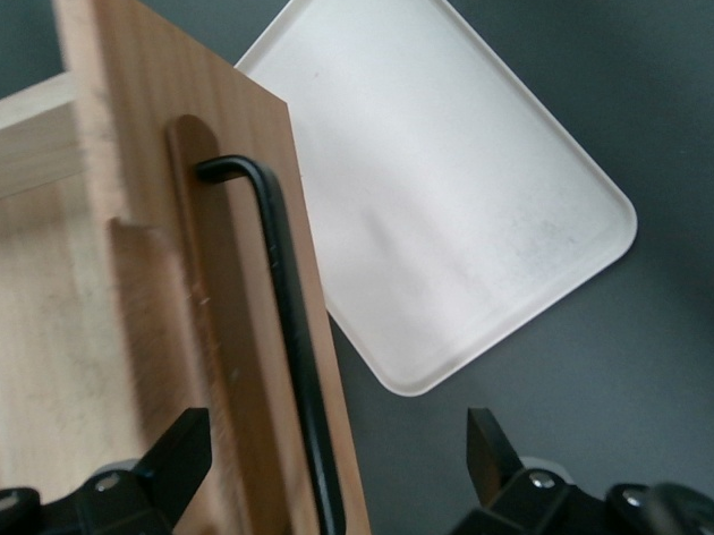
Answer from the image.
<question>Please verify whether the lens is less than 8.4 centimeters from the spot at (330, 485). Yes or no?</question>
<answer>No.</answer>
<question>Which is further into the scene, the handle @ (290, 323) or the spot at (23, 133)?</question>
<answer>The spot at (23, 133).</answer>
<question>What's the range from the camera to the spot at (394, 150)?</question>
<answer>Its depth is about 41.4 centimeters.</answer>
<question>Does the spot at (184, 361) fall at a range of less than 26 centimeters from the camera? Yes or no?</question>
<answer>Yes.</answer>
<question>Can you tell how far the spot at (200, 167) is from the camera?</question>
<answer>The spot at (200, 167) sits about 17.6 centimeters away.</answer>
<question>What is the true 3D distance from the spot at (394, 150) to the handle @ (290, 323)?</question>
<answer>They're about 29.4 centimeters apart.</answer>
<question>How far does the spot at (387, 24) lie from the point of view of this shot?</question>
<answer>Roughly 40.8 centimeters.</answer>
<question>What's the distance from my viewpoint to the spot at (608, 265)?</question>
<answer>I'd say 35.8 centimeters.</answer>
